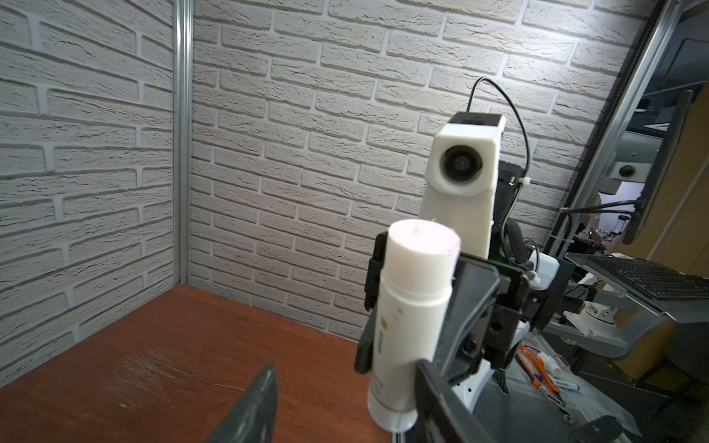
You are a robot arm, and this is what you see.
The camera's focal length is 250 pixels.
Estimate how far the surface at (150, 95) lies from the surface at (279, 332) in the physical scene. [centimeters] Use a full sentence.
The surface at (150, 95) lies at a distance from the surface at (279, 332) of about 64.1 cm.
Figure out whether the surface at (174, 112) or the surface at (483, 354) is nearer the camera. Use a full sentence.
Of the two, the surface at (483, 354) and the surface at (174, 112), the one nearest the camera is the surface at (483, 354).
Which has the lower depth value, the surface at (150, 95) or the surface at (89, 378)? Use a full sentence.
Comparing the surface at (150, 95) with the surface at (89, 378), the nearer to the camera is the surface at (89, 378).
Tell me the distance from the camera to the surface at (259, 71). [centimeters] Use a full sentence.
The depth of the surface at (259, 71) is 61.5 cm.
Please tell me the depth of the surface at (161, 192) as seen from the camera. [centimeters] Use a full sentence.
The surface at (161, 192) has a depth from the camera of 68.6 cm.
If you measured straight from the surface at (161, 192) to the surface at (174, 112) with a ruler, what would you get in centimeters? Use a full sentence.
The actual distance between the surface at (161, 192) and the surface at (174, 112) is close to 20.4 cm.
